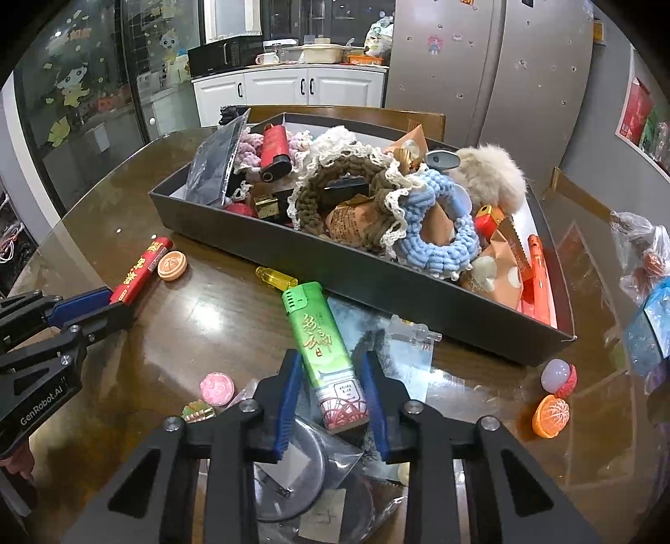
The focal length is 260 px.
Prompt: Do you think the surface at [412, 202] or the surface at [361, 291] is closer to the camera?
Response: surface at [412, 202]

Prompt: From the camera's point of view, how much farther is the surface at [139, 275] than the surface at [122, 375] (millimeters)? Leave out the unit.
Response: 33

Prompt: Depth reading at the surface at [508, 190] (millimeters)? Leave out the unit.
Response: 133

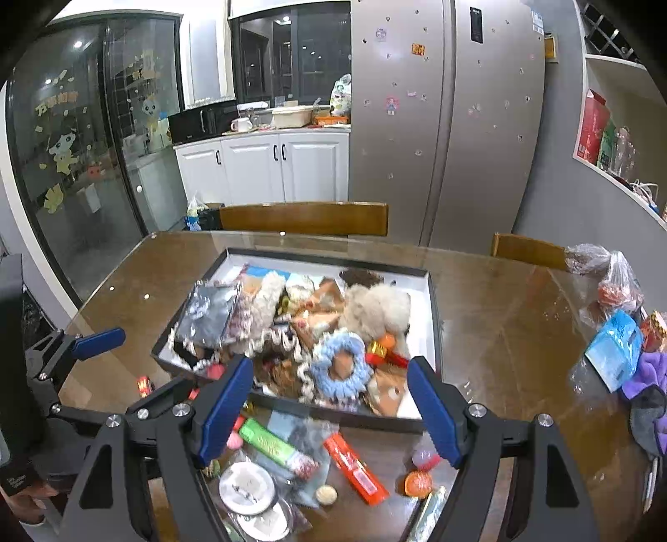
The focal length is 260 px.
Prompt: Do you think the surface at [344, 373] or the surface at [237, 274] is closer to the camera?
Response: surface at [344, 373]

Prompt: From the camera's point of view, how much farther is the surface at [214, 88] than the surface at [151, 235] (millimeters)? Leave out the unit.
Response: 920

Prompt: Depth reading at the surface at [367, 157] (millimeters)? Leave out the unit.
Response: 1052

